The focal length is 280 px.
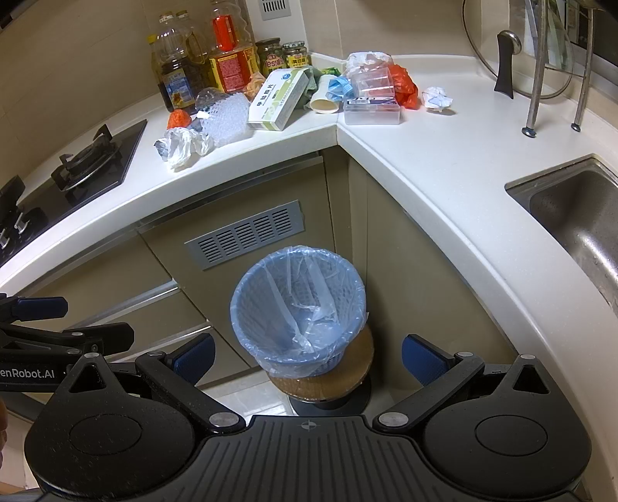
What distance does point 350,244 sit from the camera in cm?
66.2

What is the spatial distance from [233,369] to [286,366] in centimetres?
55.2

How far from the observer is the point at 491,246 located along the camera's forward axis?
0.733 feet

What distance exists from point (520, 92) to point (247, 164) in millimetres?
725

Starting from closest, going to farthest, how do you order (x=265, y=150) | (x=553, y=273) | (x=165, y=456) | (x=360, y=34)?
(x=165, y=456) → (x=553, y=273) → (x=265, y=150) → (x=360, y=34)

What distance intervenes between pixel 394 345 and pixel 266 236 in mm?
363

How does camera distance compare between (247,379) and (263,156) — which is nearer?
(263,156)

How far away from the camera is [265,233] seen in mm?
549

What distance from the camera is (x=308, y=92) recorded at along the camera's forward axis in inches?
17.46

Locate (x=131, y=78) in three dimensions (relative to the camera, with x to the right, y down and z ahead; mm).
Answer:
(-546, -588, 629)

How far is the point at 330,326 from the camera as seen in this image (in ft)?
2.21

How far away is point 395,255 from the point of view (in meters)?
0.45

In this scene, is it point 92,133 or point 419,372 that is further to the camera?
point 92,133

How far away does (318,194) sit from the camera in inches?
20.70

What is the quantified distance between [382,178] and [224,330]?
22.48 inches

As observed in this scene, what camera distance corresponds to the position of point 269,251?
587mm

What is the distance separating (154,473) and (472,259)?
26.1cm

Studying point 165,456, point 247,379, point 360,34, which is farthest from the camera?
point 247,379

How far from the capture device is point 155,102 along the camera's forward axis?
714mm

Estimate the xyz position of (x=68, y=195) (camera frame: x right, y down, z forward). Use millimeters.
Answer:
(-532, -160, 465)

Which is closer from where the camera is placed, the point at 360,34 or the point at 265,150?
the point at 265,150

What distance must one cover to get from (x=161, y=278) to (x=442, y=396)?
0.57m

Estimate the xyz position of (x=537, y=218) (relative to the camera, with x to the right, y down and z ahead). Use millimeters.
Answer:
(281, -59, 265)
